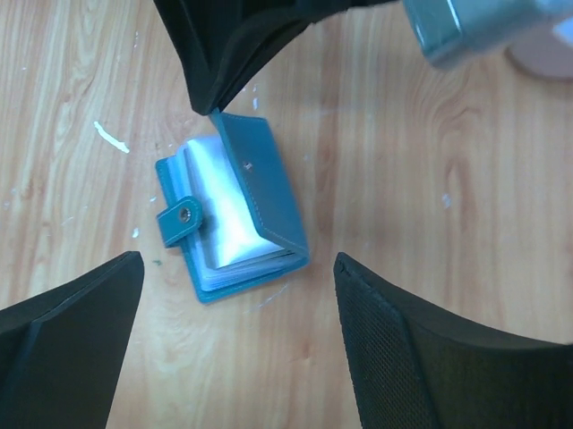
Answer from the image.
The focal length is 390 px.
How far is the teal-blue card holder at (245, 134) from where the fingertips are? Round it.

10 centimetres.

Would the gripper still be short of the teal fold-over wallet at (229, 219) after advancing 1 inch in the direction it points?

Yes.

